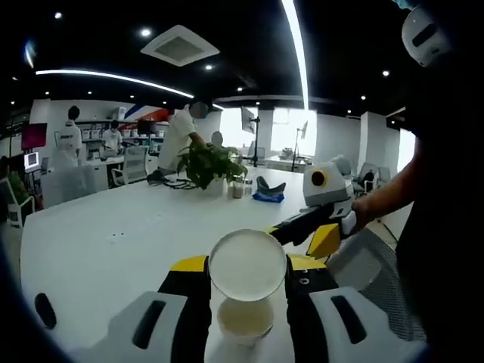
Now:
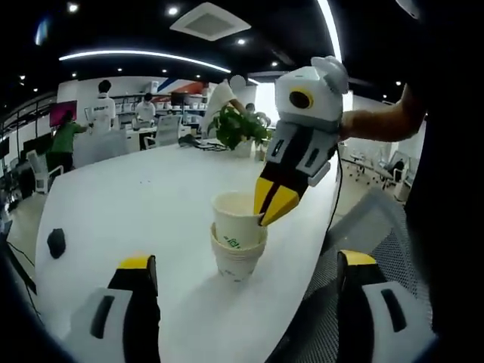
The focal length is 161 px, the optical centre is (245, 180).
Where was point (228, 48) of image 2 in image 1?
[195, 74]
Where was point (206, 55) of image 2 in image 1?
[174, 81]
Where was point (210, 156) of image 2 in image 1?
[181, 195]
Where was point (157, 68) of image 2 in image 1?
[125, 93]
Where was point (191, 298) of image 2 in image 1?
out of view
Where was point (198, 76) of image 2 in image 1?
[164, 103]
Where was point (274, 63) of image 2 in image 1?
[239, 88]
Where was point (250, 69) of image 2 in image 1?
[215, 95]
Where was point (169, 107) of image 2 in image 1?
[135, 135]
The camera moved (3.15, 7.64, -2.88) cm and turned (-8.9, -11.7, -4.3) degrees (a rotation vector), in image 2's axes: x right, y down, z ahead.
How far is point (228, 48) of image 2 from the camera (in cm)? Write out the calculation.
In image 1: (195, 74)
Lens distortion: too large to triangulate
Depth ≈ 323.1 cm
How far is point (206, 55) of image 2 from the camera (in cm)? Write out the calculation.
In image 1: (174, 81)
Lens distortion: too large to triangulate
Depth ≈ 356.2 cm
